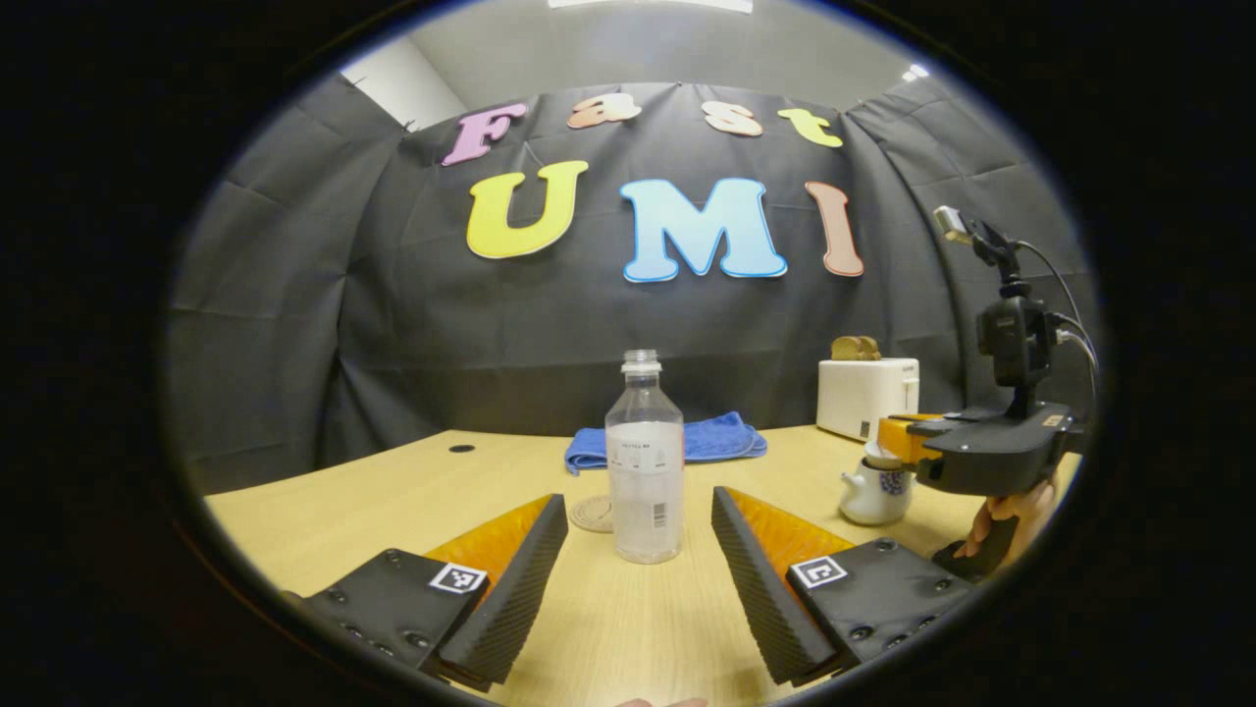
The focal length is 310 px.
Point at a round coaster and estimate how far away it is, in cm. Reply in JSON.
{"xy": [591, 512], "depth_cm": 33.4}
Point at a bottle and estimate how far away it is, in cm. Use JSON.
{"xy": [643, 418], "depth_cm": 22.4}
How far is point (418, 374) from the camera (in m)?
0.694
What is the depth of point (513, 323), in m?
0.686
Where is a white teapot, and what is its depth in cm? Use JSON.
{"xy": [878, 484], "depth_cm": 20.4}
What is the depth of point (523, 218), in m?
0.697
